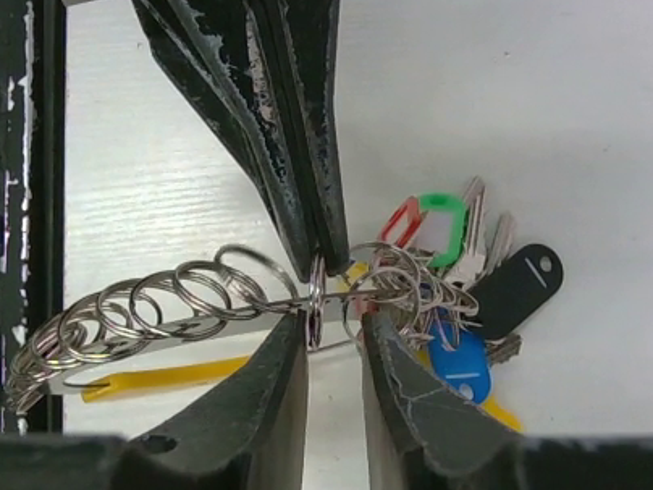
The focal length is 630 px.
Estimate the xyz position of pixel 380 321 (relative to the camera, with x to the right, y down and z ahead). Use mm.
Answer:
(12, 16, 135)

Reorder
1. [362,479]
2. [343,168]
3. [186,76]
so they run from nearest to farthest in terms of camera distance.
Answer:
[186,76] < [362,479] < [343,168]

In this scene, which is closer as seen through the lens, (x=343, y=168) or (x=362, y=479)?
(x=362, y=479)

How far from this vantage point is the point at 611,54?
0.867 feet

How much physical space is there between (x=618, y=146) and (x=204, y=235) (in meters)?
0.174

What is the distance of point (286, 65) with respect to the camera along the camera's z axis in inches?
4.75

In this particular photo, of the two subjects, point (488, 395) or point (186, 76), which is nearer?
point (186, 76)

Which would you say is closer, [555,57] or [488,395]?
[488,395]

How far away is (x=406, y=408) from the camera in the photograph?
8.7cm

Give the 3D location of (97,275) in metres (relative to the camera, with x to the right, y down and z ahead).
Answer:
(-0.093, 0.013, 0.259)

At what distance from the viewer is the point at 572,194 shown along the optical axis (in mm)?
254

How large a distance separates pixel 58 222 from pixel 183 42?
0.170m

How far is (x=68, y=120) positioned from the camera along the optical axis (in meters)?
0.273

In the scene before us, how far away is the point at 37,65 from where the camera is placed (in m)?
0.278

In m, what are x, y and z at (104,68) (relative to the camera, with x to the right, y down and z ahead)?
(-0.097, -0.077, 0.277)

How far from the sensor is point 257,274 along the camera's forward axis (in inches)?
10.03

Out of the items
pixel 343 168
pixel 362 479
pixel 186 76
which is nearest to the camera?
pixel 186 76

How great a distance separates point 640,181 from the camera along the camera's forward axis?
0.253 m

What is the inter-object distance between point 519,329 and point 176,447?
0.196 meters

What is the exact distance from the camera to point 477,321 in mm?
235

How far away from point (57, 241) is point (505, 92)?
0.196 meters

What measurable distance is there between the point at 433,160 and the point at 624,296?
0.093 metres

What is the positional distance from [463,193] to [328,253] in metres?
0.126
